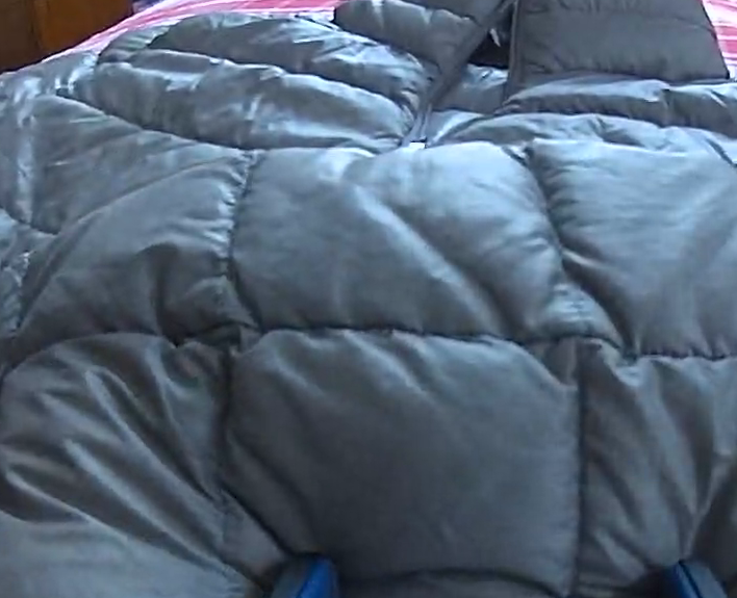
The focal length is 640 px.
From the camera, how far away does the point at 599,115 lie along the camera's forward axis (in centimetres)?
21.5

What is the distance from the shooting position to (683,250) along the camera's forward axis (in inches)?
4.68

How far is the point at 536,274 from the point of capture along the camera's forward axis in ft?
0.387

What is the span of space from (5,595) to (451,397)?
85 millimetres

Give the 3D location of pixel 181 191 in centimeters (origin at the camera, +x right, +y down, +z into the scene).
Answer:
(-4.5, -2.6, 14.7)

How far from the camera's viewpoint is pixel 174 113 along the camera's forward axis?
23.2 centimetres

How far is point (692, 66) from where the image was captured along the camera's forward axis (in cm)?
25.0

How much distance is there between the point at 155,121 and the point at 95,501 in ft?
0.547

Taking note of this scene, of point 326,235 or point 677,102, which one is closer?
point 326,235

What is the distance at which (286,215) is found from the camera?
0.439 ft

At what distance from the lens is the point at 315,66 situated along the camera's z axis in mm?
262

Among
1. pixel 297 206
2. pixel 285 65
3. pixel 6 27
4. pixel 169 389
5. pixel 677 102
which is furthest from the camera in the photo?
pixel 6 27

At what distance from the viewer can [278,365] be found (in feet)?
0.368

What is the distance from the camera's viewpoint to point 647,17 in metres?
0.259

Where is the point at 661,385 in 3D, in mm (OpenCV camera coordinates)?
(50, 14, 101)

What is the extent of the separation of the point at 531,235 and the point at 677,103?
0.459ft

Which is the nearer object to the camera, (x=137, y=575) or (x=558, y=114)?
(x=137, y=575)

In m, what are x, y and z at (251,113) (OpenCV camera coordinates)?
(-0.045, -0.069, 0.227)

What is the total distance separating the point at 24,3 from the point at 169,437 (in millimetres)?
1591

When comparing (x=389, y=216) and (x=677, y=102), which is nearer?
(x=389, y=216)

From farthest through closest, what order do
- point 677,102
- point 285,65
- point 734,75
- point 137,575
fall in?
point 734,75
point 285,65
point 677,102
point 137,575

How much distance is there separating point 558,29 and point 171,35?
0.193 m
